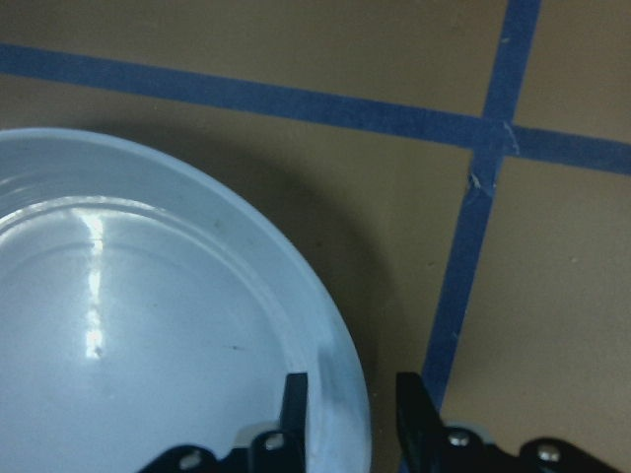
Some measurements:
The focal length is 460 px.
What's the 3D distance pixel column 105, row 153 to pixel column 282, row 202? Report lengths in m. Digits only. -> 0.059
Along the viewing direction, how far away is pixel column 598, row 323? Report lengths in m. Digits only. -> 0.157
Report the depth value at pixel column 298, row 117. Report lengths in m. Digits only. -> 0.153
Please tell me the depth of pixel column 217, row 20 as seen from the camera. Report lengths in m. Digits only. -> 0.149
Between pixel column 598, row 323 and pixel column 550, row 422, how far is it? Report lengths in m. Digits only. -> 0.041
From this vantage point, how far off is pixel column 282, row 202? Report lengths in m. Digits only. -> 0.159
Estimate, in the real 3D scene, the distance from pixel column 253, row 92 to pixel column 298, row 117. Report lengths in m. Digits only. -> 0.017
